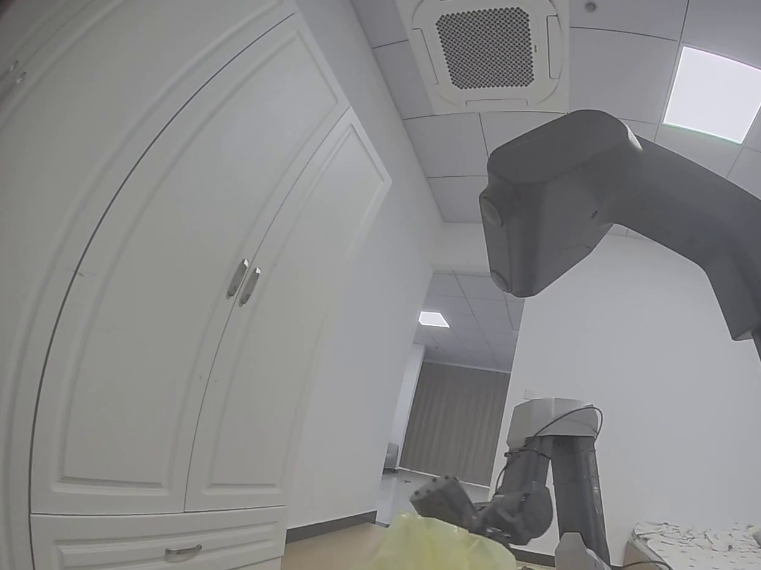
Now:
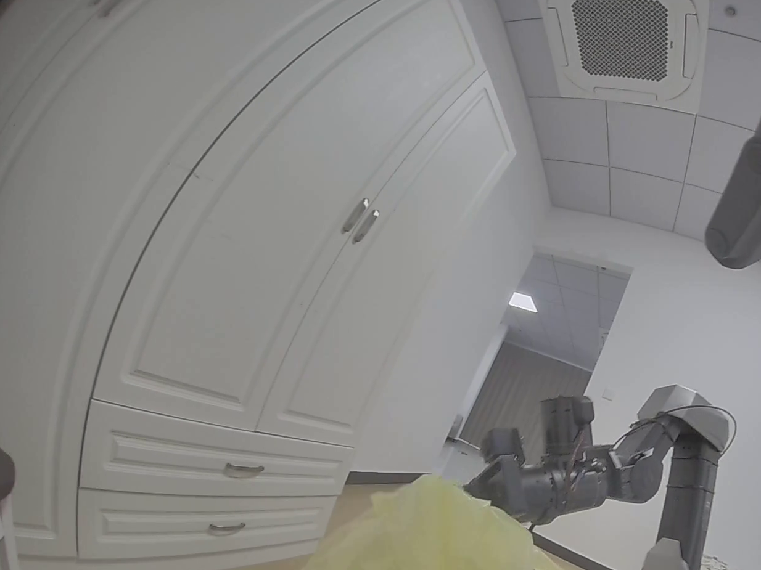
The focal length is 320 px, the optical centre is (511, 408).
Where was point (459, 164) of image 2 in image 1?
[335, 204]
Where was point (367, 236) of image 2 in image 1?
[253, 296]
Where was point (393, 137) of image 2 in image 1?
[263, 192]
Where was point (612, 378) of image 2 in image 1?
[529, 382]
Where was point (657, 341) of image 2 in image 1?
[565, 334]
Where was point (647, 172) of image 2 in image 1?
hidden
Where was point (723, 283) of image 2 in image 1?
[617, 268]
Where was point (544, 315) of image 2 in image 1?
[457, 328]
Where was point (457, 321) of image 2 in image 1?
[367, 354]
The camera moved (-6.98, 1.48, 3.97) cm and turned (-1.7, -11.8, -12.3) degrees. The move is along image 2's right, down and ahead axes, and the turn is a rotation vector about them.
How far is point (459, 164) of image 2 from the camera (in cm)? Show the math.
Same point in image 1: (335, 204)
Lens distortion: too large to triangulate
Depth: about 91.2 cm
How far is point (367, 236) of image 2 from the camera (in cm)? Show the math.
Same point in image 1: (253, 296)
Lens distortion: too large to triangulate
Depth: about 75.6 cm
